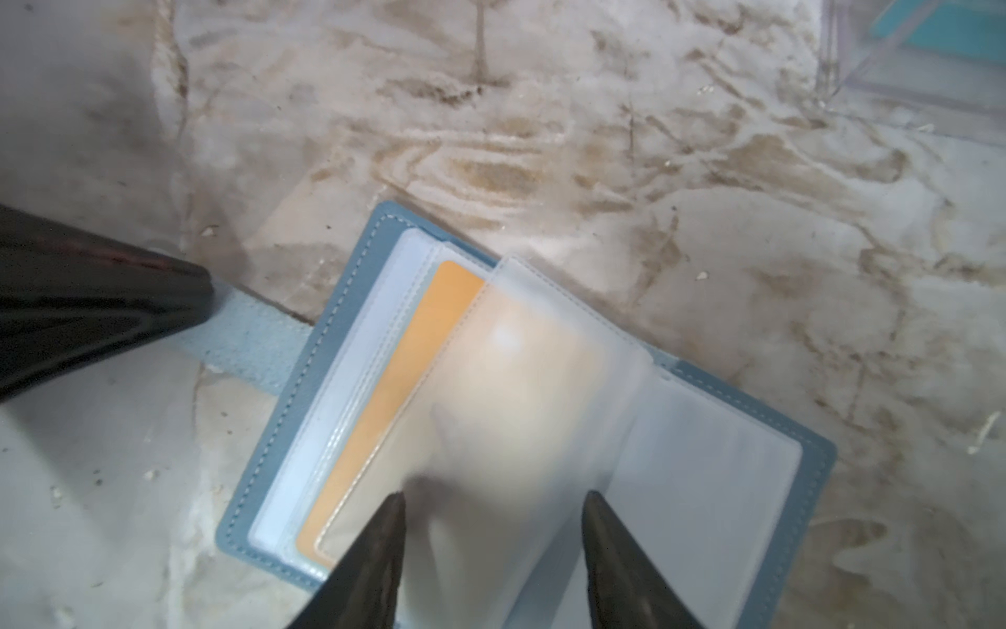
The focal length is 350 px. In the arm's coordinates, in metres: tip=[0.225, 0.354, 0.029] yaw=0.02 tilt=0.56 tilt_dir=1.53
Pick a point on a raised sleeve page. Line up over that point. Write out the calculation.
Raised sleeve page: pixel (544, 381)
Going straight down, the gripper lands at: (491, 509)
Gap right in the picture ≈ 0.015 m
Gap up in the picture ≈ 0.033 m
Picture right, in the arm's axes = (cos(yaw), sin(yaw)) = (cos(0.02), sin(0.02)) = (1.000, 0.020)
Picture up, in the arm's axes = (-sin(yaw), cos(yaw)) = (-0.020, 1.000)
Move = gap right * picture right + gap up * picture up = 0.015 * (1.000, 0.020) + 0.033 * (-0.020, 1.000) = (0.014, 0.033) m
New position = tip + move = (0.225, 0.354) + (0.014, 0.033) = (0.239, 0.387) m
Length of the move = sqrt(0.014^2 + 0.033^2) = 0.036 m
Lined up already (within 0.02 m)? 0.036 >= 0.02, so no
